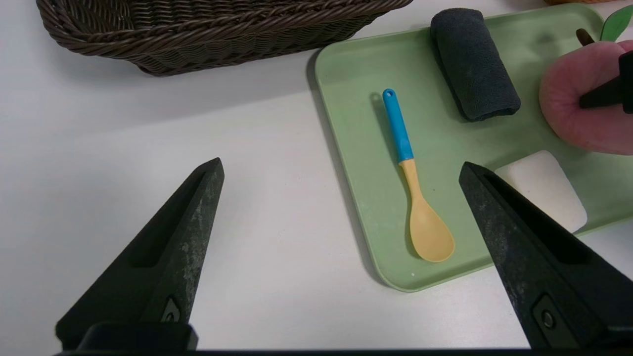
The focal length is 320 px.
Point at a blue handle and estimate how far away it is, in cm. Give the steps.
Location: (396, 121)
Endpoints: (388, 88), (406, 160)
Span in the image = sqrt((406 - 388)^2 + (160 - 88)^2) = 74 px
Actual span: about 7.8 cm
Distance = focal length * actual span / span in the image = 320 * 7.8 / 74 = 33.7 cm
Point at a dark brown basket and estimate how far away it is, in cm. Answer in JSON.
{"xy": [176, 36], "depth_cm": 23.1}
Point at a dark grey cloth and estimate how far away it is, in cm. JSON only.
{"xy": [475, 73], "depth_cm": 32.2}
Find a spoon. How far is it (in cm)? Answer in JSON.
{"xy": [431, 238], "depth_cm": 31.0}
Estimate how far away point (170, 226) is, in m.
0.087
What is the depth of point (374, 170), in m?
0.327
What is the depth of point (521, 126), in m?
0.360
